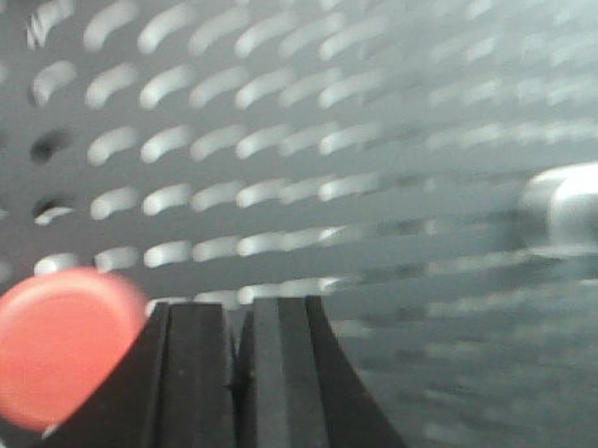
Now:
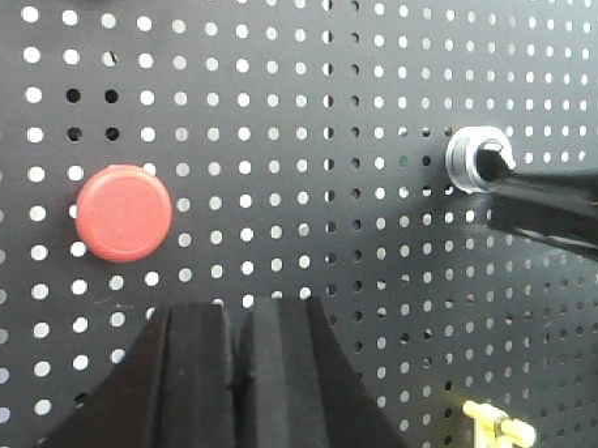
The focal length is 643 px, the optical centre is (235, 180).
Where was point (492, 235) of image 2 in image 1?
[572, 308]
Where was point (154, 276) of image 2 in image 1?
hidden
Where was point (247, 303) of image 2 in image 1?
hidden
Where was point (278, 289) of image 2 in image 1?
hidden
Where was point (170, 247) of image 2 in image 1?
hidden
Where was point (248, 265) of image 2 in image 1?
hidden
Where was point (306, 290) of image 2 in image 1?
hidden
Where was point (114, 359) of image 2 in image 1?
out of view
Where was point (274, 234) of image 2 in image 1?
hidden
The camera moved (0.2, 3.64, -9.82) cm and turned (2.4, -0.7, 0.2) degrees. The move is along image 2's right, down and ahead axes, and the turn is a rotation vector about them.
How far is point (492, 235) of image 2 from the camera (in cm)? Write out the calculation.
Same point in image 1: (572, 308)
Lens distortion: small
With the camera's turn undone = (572, 308) rotated by (-2.4, 0.7, -0.2) degrees = (586, 336)
Parallax in y = 336 - 235 = 101 px
Pixels from centre = 336 - 180 = 156 px
Depth = (focal length * move down - pixels from centre * move ahead) / parallax = (643 * 3.64 - 156 * (-9.82)) / 101 = (2340.52 - (-1531.92)) / 101 = 3872.44 / 101 = 38.3 cm
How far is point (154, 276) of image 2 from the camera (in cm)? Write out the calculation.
Same point in image 1: hidden, so can't triangulate
Depth ≈ 29.2 cm
